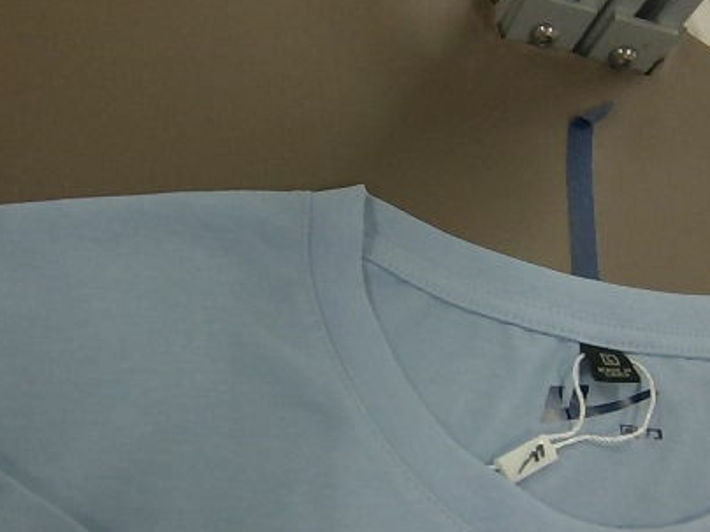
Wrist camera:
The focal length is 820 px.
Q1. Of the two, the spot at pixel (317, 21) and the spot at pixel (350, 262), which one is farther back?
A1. the spot at pixel (317, 21)

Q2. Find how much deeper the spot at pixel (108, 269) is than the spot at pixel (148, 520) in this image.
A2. 3.1 cm

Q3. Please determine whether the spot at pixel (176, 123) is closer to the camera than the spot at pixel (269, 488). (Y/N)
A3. N

